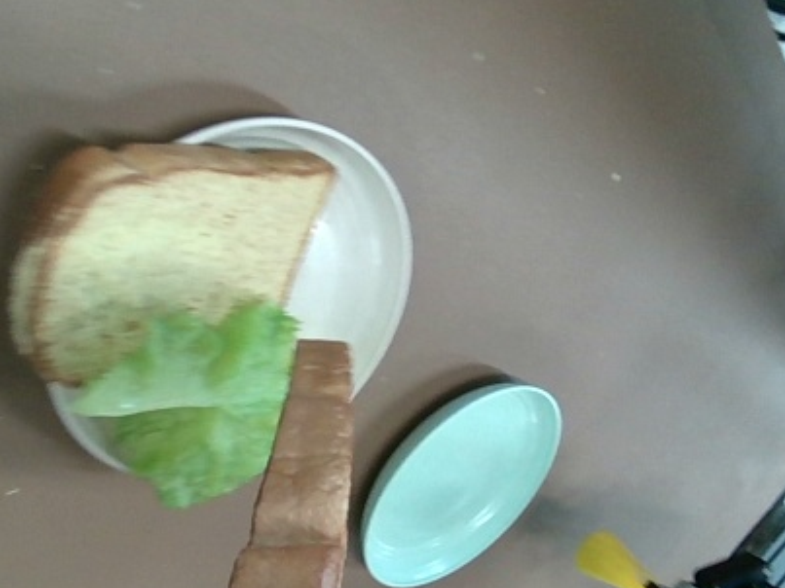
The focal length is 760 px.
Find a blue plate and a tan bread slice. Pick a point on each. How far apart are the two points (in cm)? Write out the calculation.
Blue plate: pixel (464, 476), depth ≈ 62.2 cm
Tan bread slice: pixel (149, 228), depth ≈ 28.9 cm
Gap across the image ≈ 22.1 cm
Depth gap = 62.2 - 28.9 = 33.3 cm
Straight-line distance = sqrt(gap across the image^2 + depth gap^2) = sqrt(22.1^2 + 33.3^2) = 40.0 cm
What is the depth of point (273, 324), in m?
0.362
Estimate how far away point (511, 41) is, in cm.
39.9
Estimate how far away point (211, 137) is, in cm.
30.4
